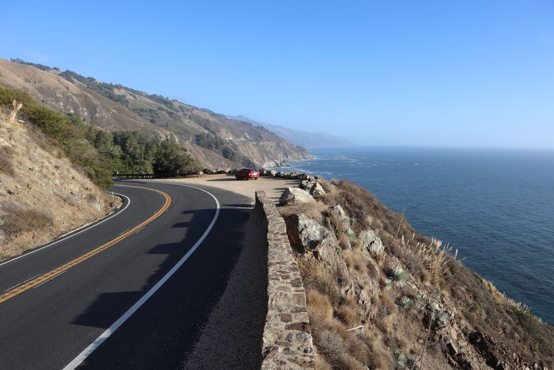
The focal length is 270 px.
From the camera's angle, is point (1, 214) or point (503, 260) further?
point (503, 260)

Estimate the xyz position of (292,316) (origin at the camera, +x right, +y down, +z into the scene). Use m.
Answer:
(0.27, 2.32, 4.84)

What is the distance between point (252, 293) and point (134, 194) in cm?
2165

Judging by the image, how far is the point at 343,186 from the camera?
19125 mm

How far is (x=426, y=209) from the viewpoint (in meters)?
50.3

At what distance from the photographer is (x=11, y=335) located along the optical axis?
16.7 ft

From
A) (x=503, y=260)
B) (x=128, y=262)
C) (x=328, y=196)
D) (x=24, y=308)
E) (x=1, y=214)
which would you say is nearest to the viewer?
(x=24, y=308)

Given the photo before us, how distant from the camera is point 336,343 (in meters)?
5.68

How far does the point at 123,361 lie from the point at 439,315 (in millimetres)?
12500

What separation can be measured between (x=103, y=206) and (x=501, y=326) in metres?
25.0

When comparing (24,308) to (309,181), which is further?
(309,181)

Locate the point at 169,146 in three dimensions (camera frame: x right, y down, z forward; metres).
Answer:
(-18.56, -6.59, 47.12)

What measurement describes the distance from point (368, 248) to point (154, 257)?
31.9 feet

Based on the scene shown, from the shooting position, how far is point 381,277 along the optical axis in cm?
1276

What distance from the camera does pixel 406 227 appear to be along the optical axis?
65.3ft

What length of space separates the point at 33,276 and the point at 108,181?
1640cm

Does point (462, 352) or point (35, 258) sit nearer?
point (35, 258)

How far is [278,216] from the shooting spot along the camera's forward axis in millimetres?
10195

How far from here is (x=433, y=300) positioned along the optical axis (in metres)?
12.8

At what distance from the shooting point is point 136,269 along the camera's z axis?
26.2 feet

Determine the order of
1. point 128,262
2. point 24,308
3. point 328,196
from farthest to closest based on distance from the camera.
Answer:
point 328,196 → point 128,262 → point 24,308

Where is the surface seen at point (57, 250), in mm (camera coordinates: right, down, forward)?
(-7973, 2379, 9953)

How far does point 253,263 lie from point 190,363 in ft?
12.1
